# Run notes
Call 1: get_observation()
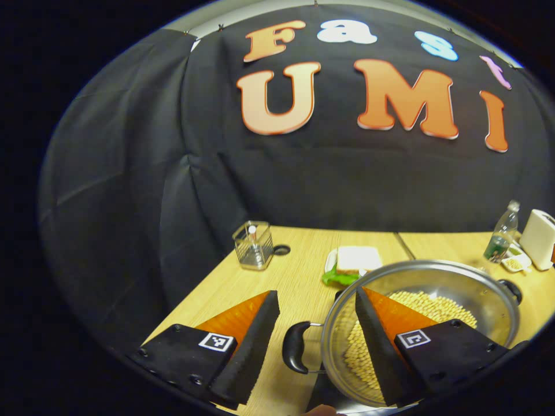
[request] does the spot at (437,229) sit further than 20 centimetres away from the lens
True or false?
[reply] true
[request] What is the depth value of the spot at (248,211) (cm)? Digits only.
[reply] 74.6
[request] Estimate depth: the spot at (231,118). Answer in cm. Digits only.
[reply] 58.9
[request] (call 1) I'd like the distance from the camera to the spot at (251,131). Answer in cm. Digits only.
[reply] 57.7
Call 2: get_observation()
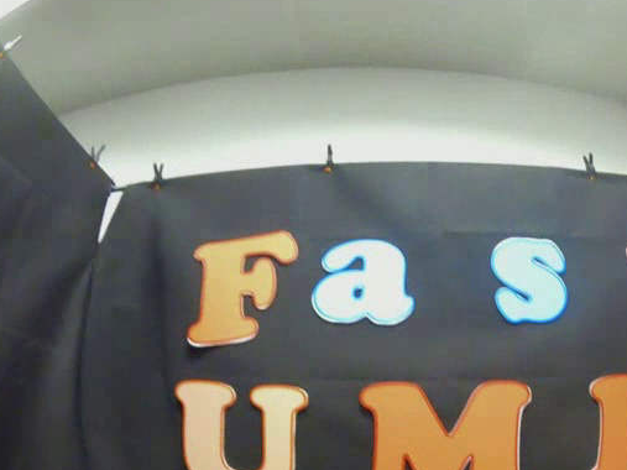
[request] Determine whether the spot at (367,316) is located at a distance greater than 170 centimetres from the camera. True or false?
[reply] false
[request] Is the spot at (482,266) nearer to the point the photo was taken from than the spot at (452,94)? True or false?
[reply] true
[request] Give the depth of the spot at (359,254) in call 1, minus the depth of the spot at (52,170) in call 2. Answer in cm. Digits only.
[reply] -57.5
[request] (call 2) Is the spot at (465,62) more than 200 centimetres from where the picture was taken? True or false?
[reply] true
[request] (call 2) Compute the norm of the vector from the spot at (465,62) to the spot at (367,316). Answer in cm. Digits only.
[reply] 307.9
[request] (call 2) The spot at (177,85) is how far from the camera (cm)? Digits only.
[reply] 354.7
